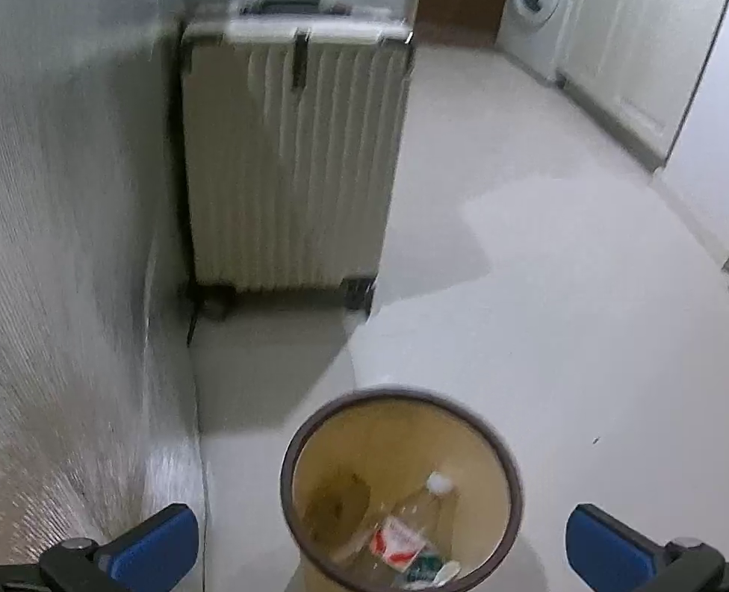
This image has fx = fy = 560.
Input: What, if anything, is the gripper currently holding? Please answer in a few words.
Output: Nothing.
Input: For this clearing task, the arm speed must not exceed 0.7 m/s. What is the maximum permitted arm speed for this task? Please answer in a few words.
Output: 0.7 m/s.
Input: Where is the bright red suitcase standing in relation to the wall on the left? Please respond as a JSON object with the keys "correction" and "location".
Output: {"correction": "The suitcase is not bright red; it is a pale, off-white colour.", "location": "It is standing on the floor beside the wall on the left."}
Input: How far are the bin at [308, 552] and the bottle at [422, 524] from each other (centimetres)? Answer in JSON.
Output: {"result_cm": 21.0}
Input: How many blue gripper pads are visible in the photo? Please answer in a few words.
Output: Two blue pads.
